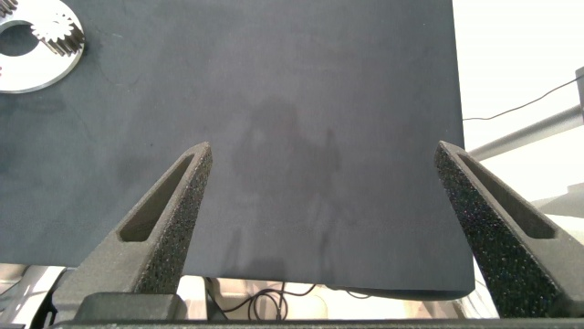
Prompt: For this image, determine the depth of the disc at 32,68.
[1] 60cm [2] 35cm
Response: 2

Prompt: What is the distance between the camera and the spot at 103,191?
[1] 33cm [2] 89cm [3] 54cm
Response: 1

Prompt: Which one's nearer, the spot at 41,150 or the spot at 450,157?
[1] the spot at 450,157 [2] the spot at 41,150
Response: 1

